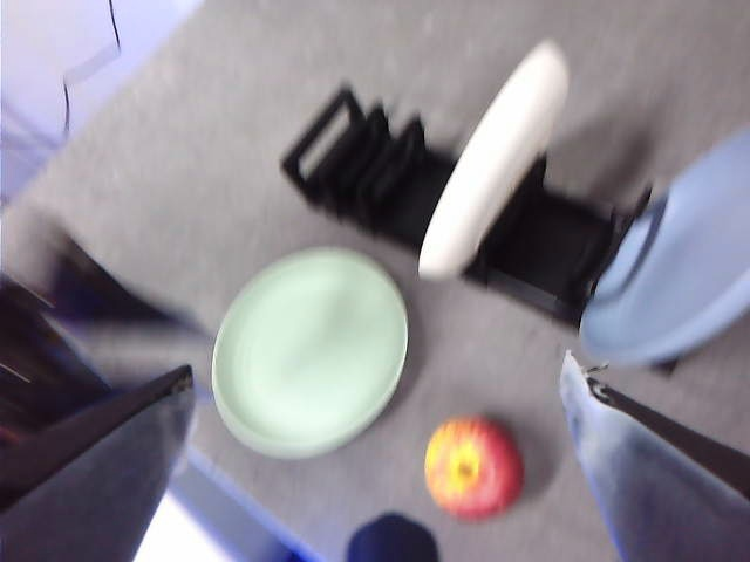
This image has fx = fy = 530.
From the camera's view, which side of the gripper, right or left, is opposite the side the apple is on?
[1] right
[2] left
Answer:
[2] left
If this photo were flipped vertically, would the apple appear on the right or left side of the gripper?
[1] left
[2] right
Answer:
[2] right
